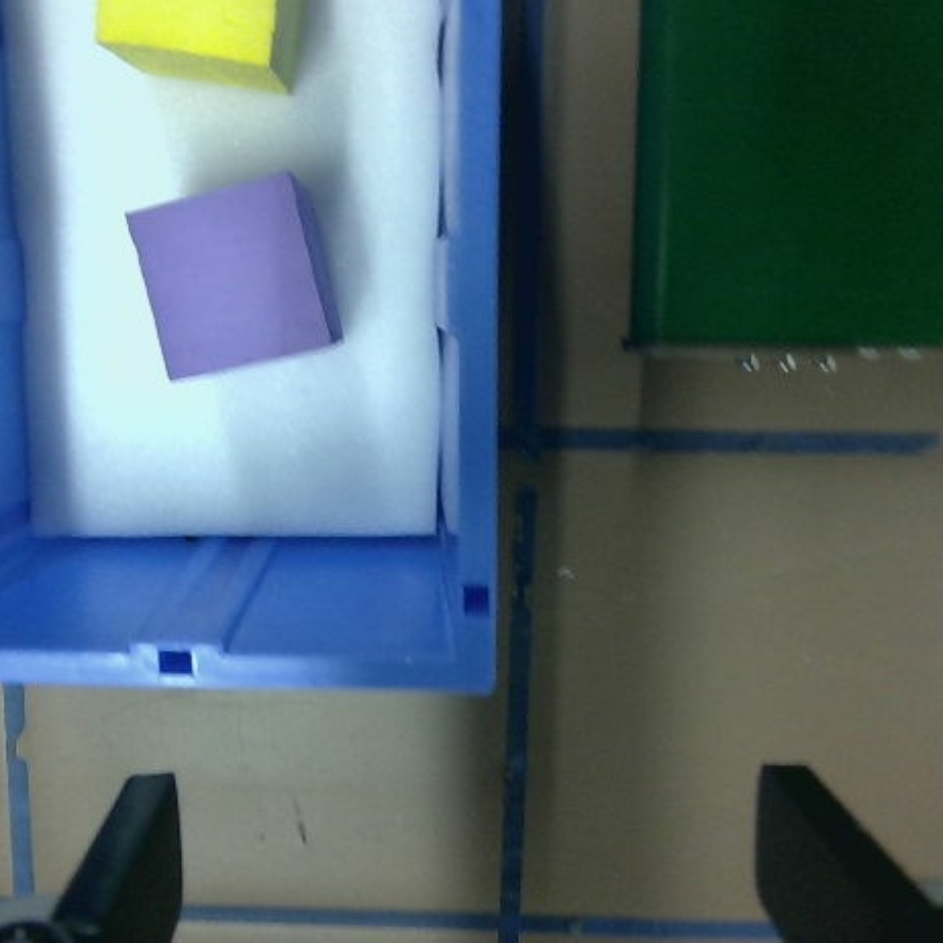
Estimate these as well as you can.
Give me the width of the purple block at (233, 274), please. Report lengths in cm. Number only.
6.0

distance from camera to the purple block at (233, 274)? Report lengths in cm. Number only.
32.6

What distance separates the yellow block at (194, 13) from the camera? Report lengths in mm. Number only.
312

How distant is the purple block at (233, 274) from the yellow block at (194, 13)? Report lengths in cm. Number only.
8.6

